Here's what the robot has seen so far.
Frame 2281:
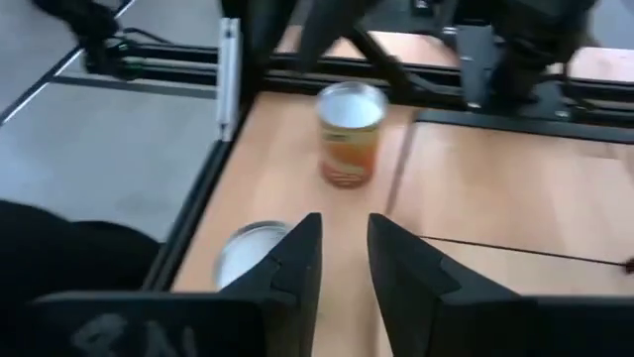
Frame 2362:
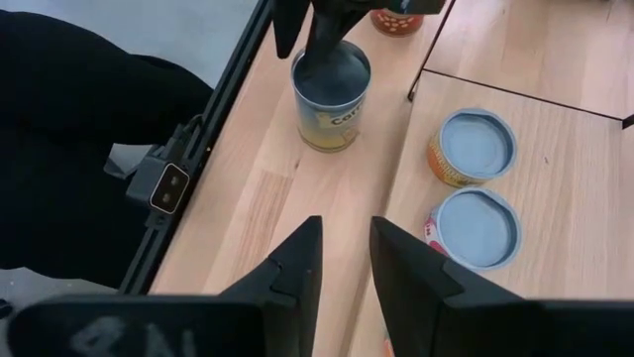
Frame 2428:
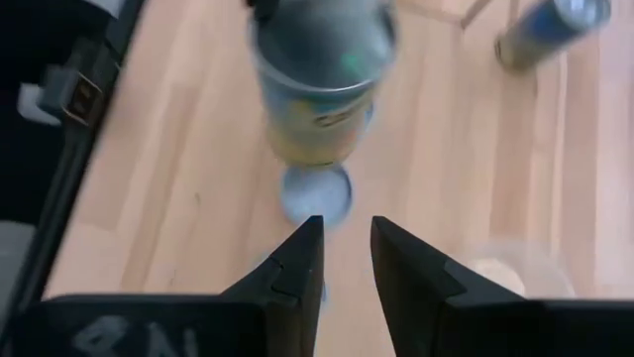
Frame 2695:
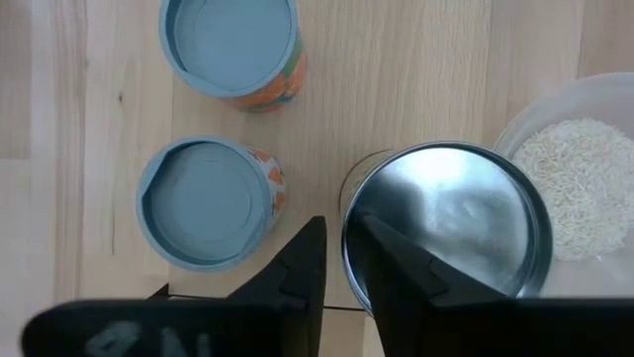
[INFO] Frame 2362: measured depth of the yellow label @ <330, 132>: 0.305 m
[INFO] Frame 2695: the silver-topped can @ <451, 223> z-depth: 0.118 m
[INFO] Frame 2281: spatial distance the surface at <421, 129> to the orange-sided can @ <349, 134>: 0.163 m
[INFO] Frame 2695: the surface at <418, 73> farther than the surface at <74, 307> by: 0.161 m
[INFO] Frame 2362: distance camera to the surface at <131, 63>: 0.540 m
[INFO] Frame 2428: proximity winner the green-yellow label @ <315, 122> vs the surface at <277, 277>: The surface at <277, 277>
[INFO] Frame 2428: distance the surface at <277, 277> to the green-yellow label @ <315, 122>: 0.097 m
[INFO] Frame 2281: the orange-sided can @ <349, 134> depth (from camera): 0.306 m
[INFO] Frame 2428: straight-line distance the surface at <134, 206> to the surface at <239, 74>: 0.193 m
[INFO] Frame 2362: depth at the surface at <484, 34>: 0.392 m
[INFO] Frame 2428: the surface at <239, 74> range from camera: 0.389 m
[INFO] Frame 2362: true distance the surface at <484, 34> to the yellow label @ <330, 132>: 0.249 m
